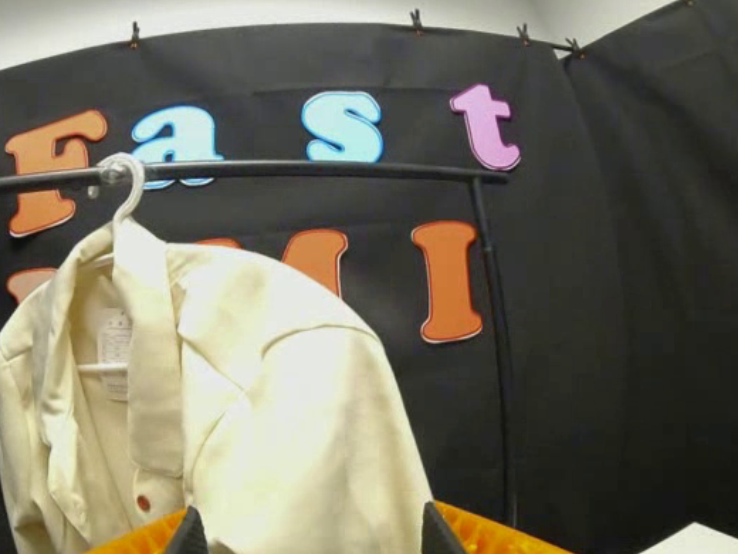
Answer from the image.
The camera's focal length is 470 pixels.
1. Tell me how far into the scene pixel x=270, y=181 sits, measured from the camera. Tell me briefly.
Its depth is about 103.5 centimeters.
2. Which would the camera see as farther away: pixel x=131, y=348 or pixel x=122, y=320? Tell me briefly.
Pixel x=122, y=320, it's more distant.
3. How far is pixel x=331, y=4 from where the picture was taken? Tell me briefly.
The camera is 125.6 centimeters from pixel x=331, y=4.
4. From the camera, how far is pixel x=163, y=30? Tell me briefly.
Looks like 107.6 centimeters.
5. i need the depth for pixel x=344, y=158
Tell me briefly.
It's roughly 109.3 centimeters from the lens.
